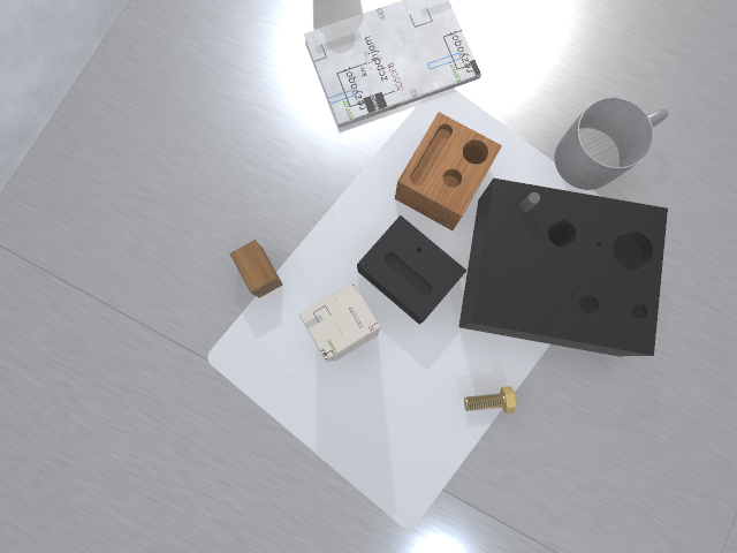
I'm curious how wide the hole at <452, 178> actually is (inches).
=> 0.8 inches
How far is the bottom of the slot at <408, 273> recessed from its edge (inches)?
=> 0.3 inches
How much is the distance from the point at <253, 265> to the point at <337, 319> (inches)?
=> 6.2 inches
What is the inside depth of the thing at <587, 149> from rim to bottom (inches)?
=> 2.8 inches
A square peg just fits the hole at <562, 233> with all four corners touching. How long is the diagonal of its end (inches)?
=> 1.1 inches
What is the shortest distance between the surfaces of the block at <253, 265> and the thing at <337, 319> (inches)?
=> 2.4 inches
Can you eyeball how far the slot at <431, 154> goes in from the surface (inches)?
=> 0.5 inches
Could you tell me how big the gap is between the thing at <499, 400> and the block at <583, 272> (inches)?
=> 2.1 inches
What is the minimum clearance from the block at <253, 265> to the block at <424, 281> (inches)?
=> 3.4 inches
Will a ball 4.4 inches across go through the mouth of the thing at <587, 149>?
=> no
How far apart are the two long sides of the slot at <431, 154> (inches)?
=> 0.6 inches
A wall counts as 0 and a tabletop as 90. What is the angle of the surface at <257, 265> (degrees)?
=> 90 deg
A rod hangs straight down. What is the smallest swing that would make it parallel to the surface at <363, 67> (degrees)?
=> 90 deg
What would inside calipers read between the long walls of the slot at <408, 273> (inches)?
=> 0.6 inches
